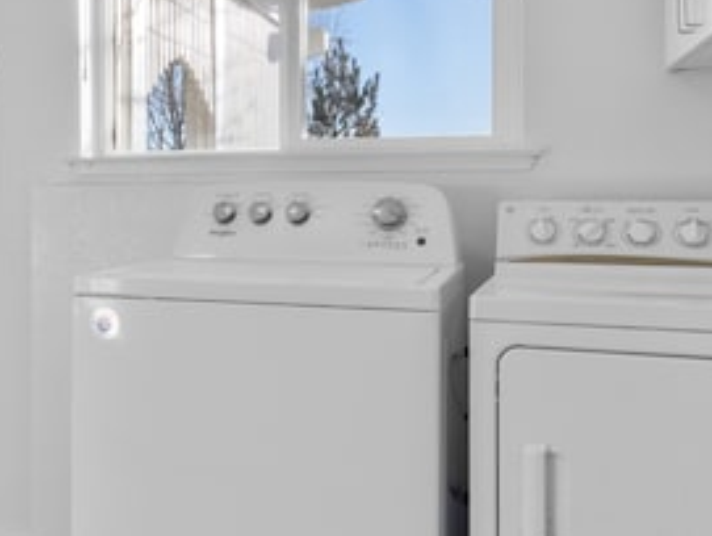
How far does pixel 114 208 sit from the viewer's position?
235 centimetres

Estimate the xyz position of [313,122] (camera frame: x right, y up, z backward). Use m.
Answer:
(-0.12, 0.40, -2.43)

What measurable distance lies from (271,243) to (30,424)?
0.98m

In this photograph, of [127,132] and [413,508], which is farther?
[127,132]

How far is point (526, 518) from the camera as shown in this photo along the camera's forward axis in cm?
152

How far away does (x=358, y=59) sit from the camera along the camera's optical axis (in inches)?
95.3

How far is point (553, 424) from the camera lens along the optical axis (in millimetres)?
1514

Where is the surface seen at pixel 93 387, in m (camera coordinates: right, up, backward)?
(-0.49, -0.23, -1.63)

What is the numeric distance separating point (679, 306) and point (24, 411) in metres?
1.80

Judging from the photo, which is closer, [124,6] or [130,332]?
[130,332]

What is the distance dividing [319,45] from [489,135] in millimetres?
515

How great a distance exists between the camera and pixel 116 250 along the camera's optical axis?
2361 mm

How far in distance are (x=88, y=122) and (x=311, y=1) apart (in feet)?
2.34

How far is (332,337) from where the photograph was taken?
1.54 metres

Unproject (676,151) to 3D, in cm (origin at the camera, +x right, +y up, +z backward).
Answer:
(71, 27, -221)

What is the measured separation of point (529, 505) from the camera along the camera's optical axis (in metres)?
1.52

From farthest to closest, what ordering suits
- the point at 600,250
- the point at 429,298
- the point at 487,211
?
the point at 487,211
the point at 600,250
the point at 429,298

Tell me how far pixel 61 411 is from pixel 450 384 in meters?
1.19

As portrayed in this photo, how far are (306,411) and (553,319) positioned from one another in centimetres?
43

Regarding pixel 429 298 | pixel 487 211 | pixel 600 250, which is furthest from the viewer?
pixel 487 211

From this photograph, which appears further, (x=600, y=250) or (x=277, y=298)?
(x=600, y=250)

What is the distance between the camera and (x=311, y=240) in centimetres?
207

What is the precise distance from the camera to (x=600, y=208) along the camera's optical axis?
1920mm
